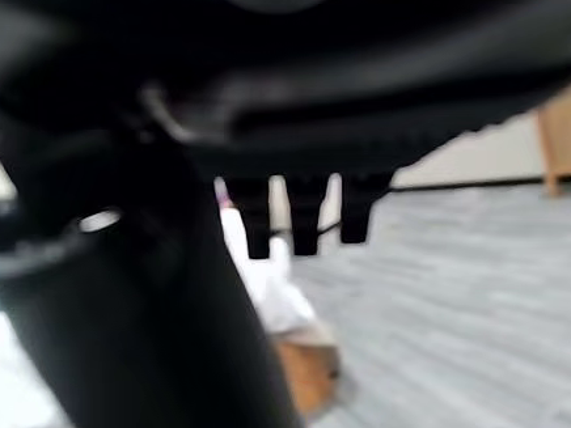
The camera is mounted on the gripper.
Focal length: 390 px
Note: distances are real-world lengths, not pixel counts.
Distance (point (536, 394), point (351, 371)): 19.8 inches
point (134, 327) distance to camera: 2.6 inches
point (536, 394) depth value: 31.0 inches
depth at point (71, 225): 2.6 inches
